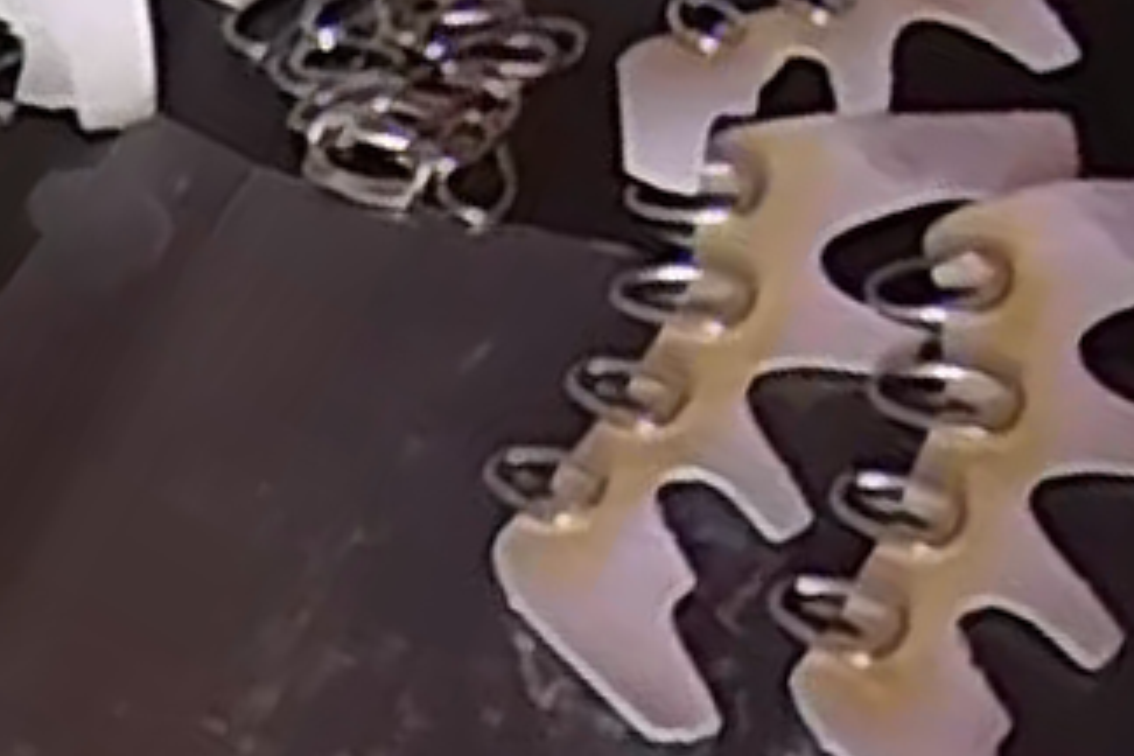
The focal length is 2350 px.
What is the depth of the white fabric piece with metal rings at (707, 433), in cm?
53.6
